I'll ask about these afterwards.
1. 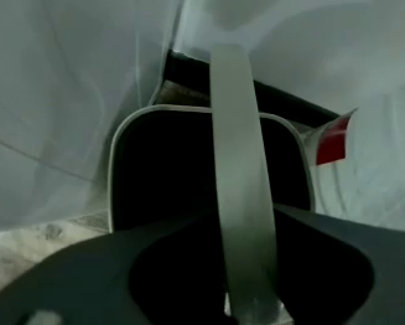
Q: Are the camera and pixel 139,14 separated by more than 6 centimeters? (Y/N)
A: Y
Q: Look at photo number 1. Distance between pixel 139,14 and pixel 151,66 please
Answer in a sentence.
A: Between pixel 139,14 and pixel 151,66, the distance is 12.5 centimeters.
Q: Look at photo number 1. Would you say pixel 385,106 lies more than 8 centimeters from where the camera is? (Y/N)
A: Y
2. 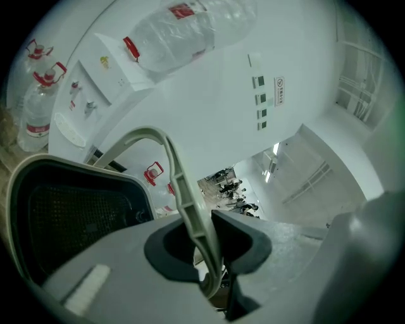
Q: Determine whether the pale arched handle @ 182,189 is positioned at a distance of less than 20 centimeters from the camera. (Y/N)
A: Y
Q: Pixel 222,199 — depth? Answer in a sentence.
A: The range from the camera to pixel 222,199 is 477.7 centimeters.
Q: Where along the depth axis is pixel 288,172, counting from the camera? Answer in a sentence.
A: The range from the camera to pixel 288,172 is 311.6 centimeters.
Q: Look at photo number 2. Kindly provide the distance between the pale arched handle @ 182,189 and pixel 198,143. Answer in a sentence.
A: The pale arched handle @ 182,189 and pixel 198,143 sit about 70.5 centimeters from each other.
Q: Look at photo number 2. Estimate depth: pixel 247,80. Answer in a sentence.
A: Pixel 247,80 sits 45.7 centimeters from the camera.
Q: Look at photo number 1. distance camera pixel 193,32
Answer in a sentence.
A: Pixel 193,32 sits 27.3 centimeters from the camera.
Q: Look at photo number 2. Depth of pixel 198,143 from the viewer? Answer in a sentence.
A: The picture puts pixel 198,143 at a depth of 76.9 centimeters.
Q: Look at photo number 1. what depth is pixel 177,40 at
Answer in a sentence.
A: Pixel 177,40 lies at roughly 29.7 centimeters from the camera.
